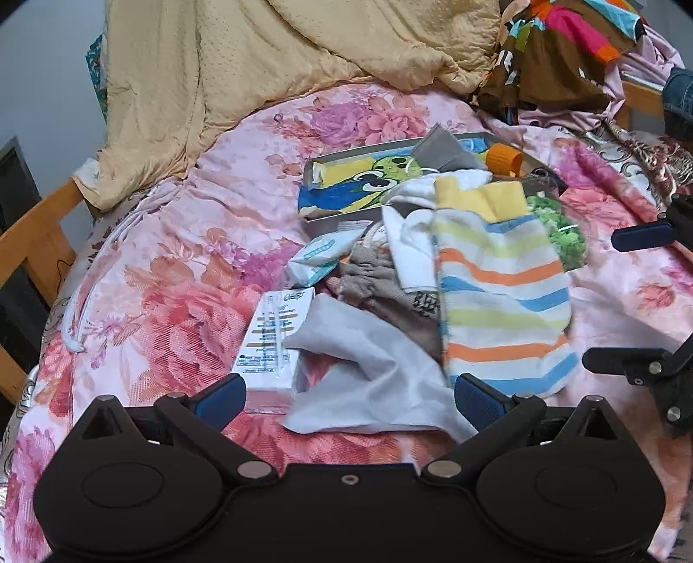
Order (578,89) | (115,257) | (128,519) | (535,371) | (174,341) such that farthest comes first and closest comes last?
1. (578,89)
2. (115,257)
3. (174,341)
4. (535,371)
5. (128,519)

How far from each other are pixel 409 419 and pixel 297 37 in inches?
36.04

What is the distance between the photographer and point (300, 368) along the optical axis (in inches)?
9.05

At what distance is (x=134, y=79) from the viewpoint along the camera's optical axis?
648 millimetres

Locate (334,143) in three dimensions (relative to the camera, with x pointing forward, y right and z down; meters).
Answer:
(0.589, -0.032, -0.306)

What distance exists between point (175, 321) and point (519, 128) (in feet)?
2.148

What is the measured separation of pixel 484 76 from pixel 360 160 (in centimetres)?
39.4

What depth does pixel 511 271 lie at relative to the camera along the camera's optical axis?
0.239m

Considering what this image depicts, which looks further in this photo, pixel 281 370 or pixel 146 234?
pixel 146 234

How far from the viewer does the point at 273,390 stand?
0.212 metres

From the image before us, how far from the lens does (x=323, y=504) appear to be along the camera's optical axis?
50 mm

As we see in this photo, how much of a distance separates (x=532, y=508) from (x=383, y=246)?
0.214m

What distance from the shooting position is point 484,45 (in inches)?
21.45

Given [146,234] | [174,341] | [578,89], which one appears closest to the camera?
[174,341]

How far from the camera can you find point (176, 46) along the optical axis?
63.0cm

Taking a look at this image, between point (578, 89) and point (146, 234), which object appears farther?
point (578, 89)

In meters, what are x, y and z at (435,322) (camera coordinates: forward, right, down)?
(0.226, 0.061, 0.017)

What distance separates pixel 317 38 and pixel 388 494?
3.009 ft

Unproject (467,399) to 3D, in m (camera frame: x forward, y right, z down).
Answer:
(0.123, 0.048, 0.041)

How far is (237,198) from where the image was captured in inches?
18.55

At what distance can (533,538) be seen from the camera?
0.117 feet

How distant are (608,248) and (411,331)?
255mm

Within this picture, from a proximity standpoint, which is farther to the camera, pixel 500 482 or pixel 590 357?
pixel 590 357
